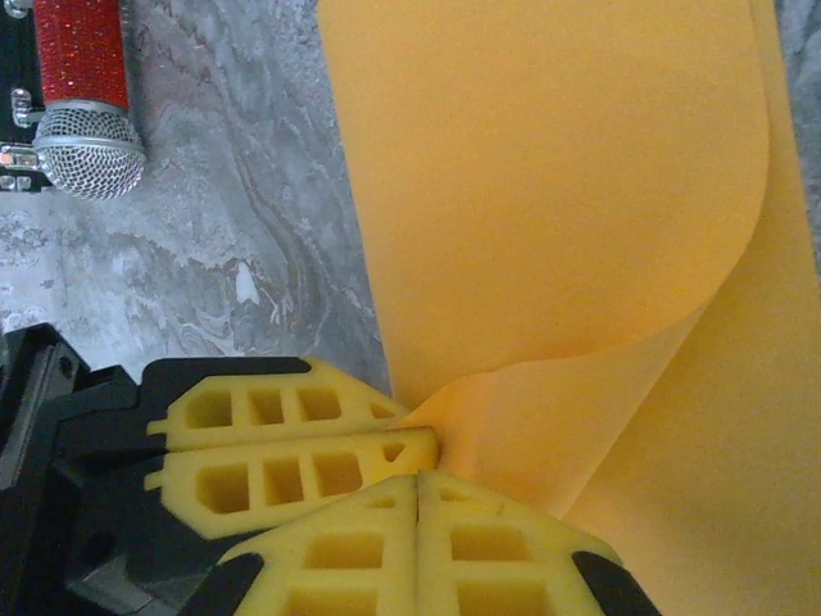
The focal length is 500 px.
In the camera on the hand, the orange-yellow paper located at [574, 170] is how much up or down from the gripper center line?
A) 5.6 centimetres down
B) 5.6 centimetres up

B

Fingertips to the red microphone located at [86, 144]: how far?
A) 25.7 centimetres
B) 50.3 centimetres

A

Distance between end-effector fingertips and the red cylinder?
A) 92.9 centimetres
B) 29.1 centimetres
C) 52.0 centimetres

B

How far is it, along the gripper's heading, from the fingertips to the orange-yellow paper located at [574, 170]?
A) 4.2 centimetres
B) 2.5 centimetres

B

